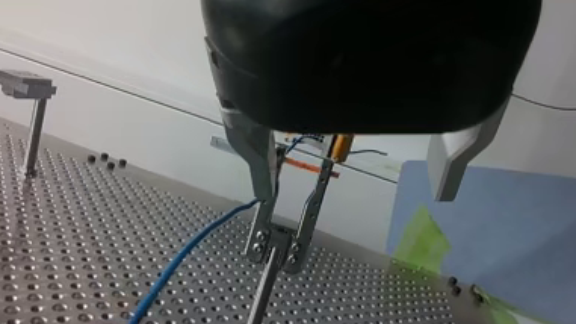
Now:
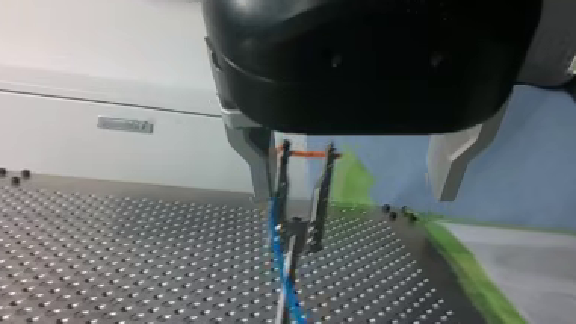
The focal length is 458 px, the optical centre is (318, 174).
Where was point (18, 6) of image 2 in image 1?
[176, 32]
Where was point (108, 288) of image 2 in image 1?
[132, 271]
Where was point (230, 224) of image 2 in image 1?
hidden
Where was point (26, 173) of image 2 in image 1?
[123, 162]
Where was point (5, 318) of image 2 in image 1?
[31, 269]
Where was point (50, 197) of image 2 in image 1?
[131, 185]
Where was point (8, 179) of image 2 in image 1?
[106, 163]
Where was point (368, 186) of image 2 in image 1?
[438, 253]
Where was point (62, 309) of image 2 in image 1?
[82, 276]
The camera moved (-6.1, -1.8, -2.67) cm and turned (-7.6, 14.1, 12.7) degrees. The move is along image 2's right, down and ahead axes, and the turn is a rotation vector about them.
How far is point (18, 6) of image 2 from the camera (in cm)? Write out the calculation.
Match in image 1: (176, 32)
Lens distortion: small
Without the rotation = (176, 32) rotated by (7.6, -14.1, -12.7) degrees = (-14, -6)
Shift in x = -14 - 18 = -32 px
Pixels from centre = -14 - 318 = -332 px
Depth = (focal length · move right - pixels from centre · move ahead) / shift = (458 · (-6.1) - (-332) · (-2.67)) / (-32) = (-2793.8 - 886.44) / (-32) = -3680.24 / (-32) = 115.0 cm
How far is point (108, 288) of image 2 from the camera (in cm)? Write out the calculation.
Match in image 1: (132, 271)
Lens distortion: small
Without the rotation = (132, 271) rotated by (7.6, -14.1, -12.7) degrees = (15, 274)
Shift in x = 15 - 108 = -93 px
Pixels from centre = 15 - 318 = -303 px
Depth = (focal length · move right - pixels from centre · move ahead) / shift = (458 · (-6.1) - (-303) · (-2.67)) / (-93) = (-2793.8 - 809.01) / (-93) = -3602.81 / (-93) = 38.7 cm
